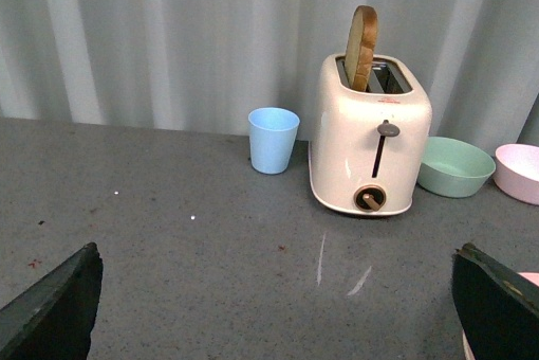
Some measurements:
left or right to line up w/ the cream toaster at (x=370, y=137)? right
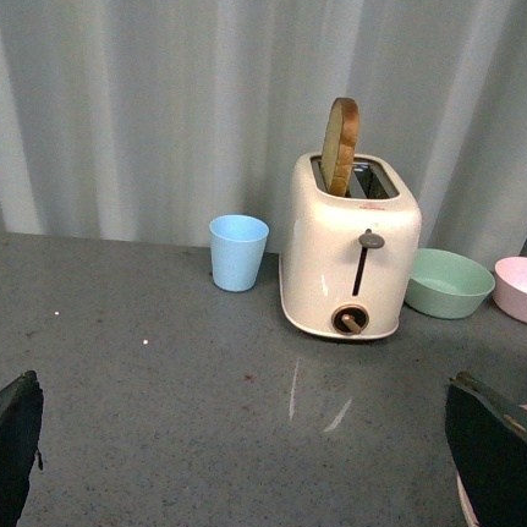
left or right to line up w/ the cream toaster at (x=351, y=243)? right
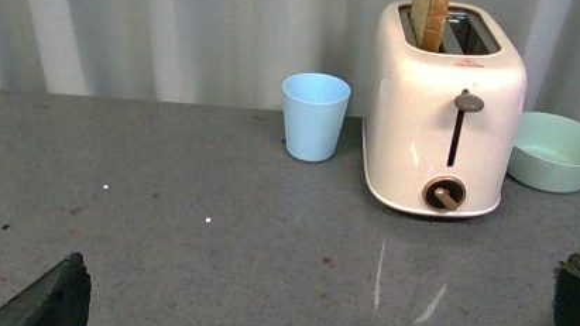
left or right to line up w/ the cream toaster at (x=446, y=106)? right
